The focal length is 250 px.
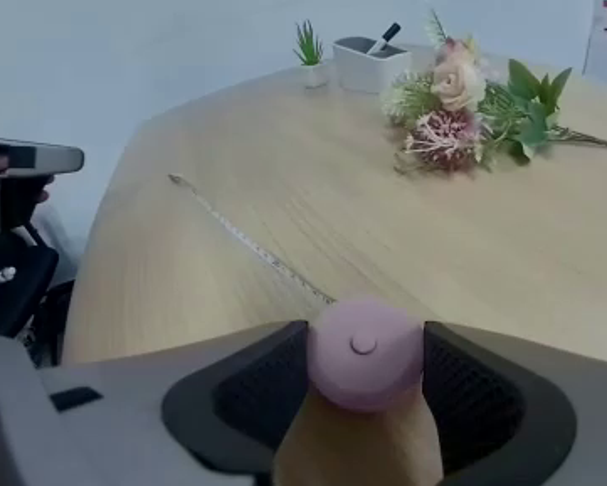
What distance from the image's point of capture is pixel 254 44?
0.78 meters

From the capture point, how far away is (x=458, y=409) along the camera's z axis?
76mm

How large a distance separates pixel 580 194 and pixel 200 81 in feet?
3.63

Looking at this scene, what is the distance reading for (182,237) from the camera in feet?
0.74

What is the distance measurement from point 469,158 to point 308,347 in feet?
0.60

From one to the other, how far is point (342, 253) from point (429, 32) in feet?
0.68

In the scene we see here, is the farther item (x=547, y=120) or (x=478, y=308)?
(x=547, y=120)

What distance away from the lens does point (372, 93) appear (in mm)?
374

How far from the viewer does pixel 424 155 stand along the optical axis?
0.20 meters

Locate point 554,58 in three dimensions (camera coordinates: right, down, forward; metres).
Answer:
(1.659, -1.232, 0.893)

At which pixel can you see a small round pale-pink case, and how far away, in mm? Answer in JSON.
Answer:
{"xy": [364, 364], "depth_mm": 109}

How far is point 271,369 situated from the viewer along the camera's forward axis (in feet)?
0.31

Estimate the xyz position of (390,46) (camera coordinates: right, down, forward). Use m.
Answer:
(0.145, -0.358, 0.358)

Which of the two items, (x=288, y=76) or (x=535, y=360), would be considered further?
(x=288, y=76)

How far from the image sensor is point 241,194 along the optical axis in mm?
247

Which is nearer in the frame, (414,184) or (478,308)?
(478,308)

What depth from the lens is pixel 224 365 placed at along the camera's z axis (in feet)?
0.26

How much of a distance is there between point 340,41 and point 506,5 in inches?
52.01
